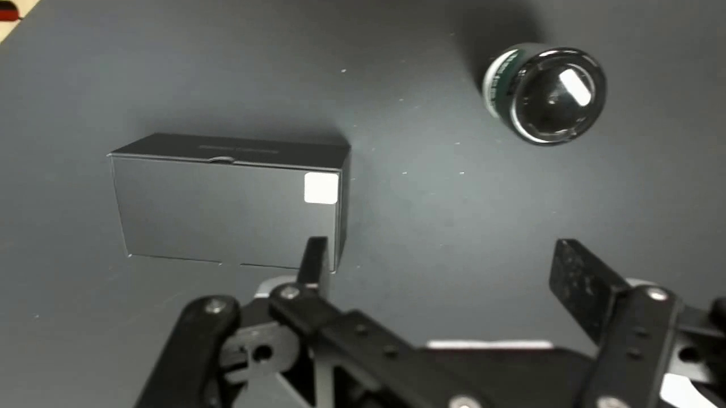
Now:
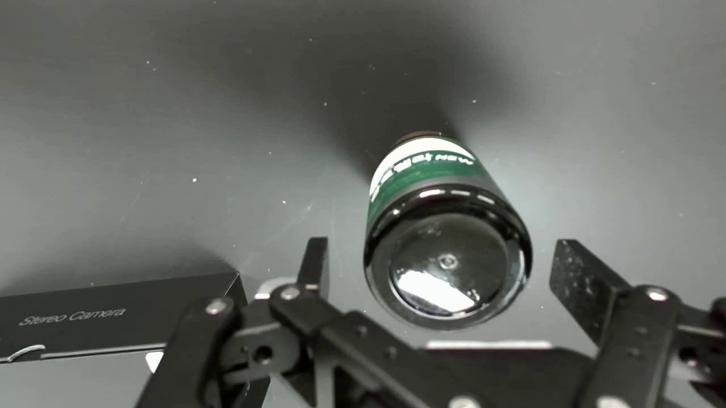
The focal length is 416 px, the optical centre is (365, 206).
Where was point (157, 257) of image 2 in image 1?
[295, 124]
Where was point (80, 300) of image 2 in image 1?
[235, 142]
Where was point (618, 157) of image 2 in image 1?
[633, 112]
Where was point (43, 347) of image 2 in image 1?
[229, 159]
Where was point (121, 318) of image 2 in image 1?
[278, 154]
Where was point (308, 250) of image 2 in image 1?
on the gripper
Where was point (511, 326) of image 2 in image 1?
[531, 224]
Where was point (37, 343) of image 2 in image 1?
[223, 156]
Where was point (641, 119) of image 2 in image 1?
[654, 89]
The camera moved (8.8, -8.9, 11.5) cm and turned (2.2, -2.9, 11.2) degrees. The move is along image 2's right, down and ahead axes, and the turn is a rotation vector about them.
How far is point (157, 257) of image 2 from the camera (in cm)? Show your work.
In image 1: (295, 124)
Lens distortion: small
Corrected for the turn = (295, 124) rotated by (-2.2, 2.9, -11.2) degrees = (304, 154)
Shift in x = 304 − 157 = 147 px
Pixels from centre = 304 − 365 = -61 px
Depth = (focal length × move right − pixels from centre × move ahead) / shift = (416 × 8.8 − (-61) × 11.5) / 147 = (3660.8 − (-701.5)) / 147 = 4362.3 / 147 = 29.7 cm
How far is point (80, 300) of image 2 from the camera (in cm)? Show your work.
In image 1: (235, 142)
Lens distortion: small
Corrected for the turn = (235, 142) rotated by (-2.2, 2.9, -11.2) degrees = (250, 183)
Shift in x = 250 − 80 = 170 px
Pixels from centre = 250 − 365 = -115 px
Depth = (focal length × move right − pixels from centre × move ahead) / shift = (416 × 8.8 − (-115) × 11.5) / 170 = (3660.8 − (-1322.5)) / 170 = 4983.3 / 170 = 29.3 cm
